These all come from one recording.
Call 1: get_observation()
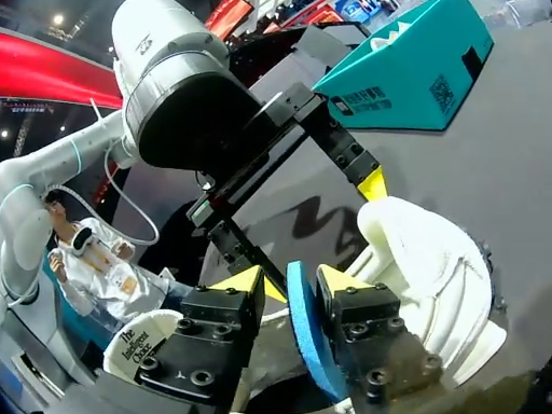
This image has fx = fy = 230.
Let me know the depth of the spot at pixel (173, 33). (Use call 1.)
about 13.2 centimeters

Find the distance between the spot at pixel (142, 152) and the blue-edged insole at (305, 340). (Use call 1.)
about 11.3 centimeters

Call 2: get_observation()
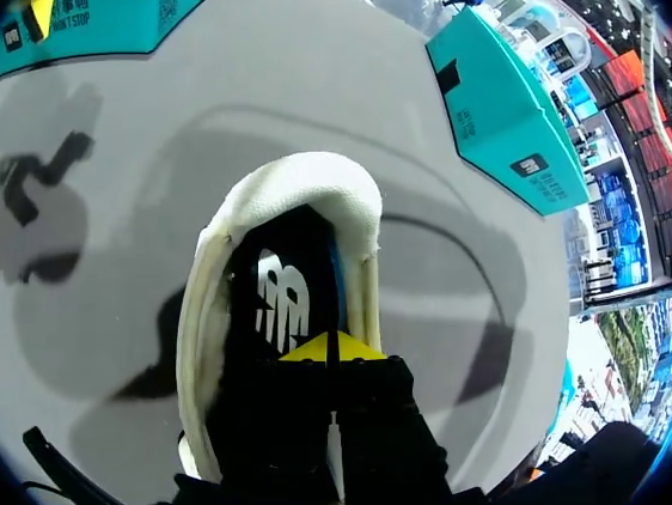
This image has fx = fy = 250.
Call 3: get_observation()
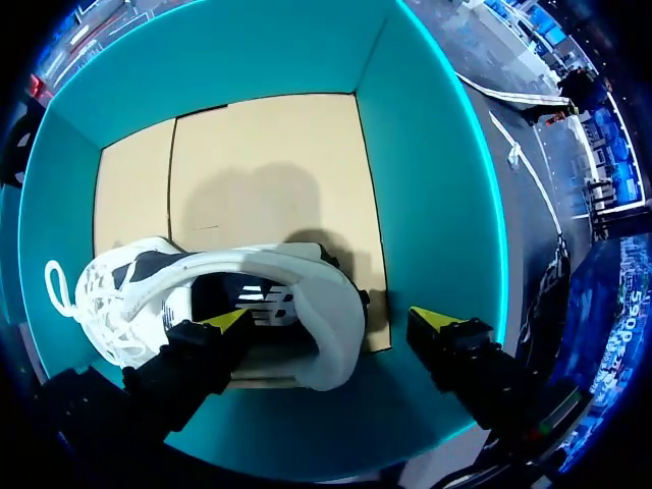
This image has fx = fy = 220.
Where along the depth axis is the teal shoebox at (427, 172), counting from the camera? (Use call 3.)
about 12.1 centimeters

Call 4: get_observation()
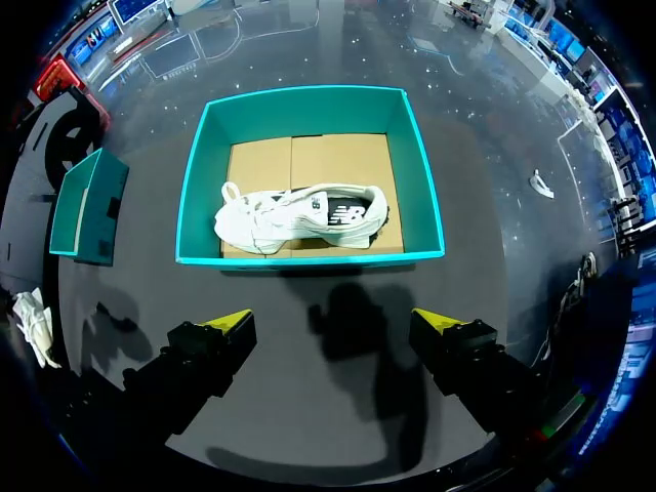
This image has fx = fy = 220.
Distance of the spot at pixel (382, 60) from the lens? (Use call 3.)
about 13.6 centimeters

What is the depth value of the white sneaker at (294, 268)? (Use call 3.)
about 9.4 centimeters

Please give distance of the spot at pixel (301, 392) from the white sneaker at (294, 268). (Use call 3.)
about 11.7 centimeters

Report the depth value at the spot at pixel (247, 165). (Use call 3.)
about 19.0 centimeters

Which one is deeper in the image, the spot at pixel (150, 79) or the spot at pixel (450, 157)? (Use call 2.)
the spot at pixel (450, 157)

